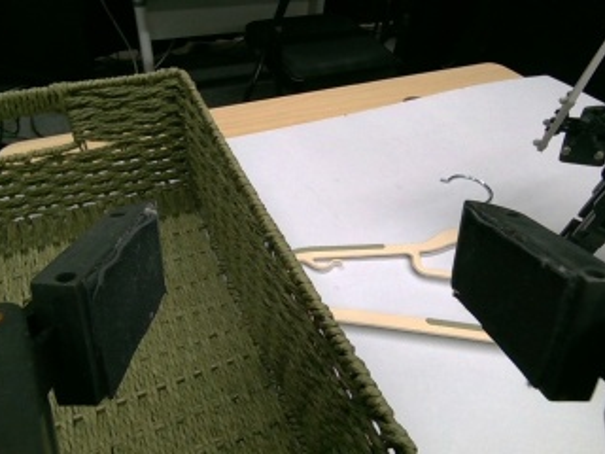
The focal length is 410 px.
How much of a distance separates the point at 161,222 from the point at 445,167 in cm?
30.8

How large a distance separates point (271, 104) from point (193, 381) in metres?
0.397

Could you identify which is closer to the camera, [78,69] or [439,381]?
[439,381]

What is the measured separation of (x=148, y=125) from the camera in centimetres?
33.0

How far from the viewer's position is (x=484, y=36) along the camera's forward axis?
118.4 cm

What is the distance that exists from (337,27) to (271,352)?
1269 millimetres

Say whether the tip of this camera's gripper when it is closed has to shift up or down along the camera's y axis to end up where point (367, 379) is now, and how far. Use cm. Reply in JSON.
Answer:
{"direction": "down", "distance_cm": 5.0}

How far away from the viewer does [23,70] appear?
1.520 meters

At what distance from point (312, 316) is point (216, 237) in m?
0.159

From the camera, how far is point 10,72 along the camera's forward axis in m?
1.520

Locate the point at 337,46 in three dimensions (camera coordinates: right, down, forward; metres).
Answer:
(0.101, -0.525, 1.192)

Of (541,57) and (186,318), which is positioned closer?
(186,318)

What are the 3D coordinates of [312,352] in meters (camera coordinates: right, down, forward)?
(0.005, 0.058, 0.189)

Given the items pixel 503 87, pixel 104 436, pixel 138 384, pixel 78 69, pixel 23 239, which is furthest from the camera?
pixel 78 69

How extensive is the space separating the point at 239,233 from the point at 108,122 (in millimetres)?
153

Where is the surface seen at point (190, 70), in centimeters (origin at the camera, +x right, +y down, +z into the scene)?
(-51.8, -71.7, 185.2)

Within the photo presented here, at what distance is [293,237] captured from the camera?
1.187 ft

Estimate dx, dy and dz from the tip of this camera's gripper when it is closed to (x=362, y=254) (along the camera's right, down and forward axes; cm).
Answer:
(4.6, 1.7, 24.4)

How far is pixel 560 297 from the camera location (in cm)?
7.5

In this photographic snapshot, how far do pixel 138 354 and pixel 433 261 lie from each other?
9.75 inches

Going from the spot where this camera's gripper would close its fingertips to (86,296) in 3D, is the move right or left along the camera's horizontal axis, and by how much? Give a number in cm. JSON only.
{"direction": "left", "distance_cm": 4.2}

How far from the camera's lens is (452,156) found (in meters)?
0.480

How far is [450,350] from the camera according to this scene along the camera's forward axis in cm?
30.1

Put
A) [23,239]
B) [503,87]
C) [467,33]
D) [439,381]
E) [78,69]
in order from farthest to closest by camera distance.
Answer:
[78,69] > [467,33] > [503,87] > [23,239] > [439,381]

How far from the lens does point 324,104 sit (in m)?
0.568

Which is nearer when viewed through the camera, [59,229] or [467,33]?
[59,229]

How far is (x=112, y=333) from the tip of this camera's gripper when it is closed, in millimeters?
57
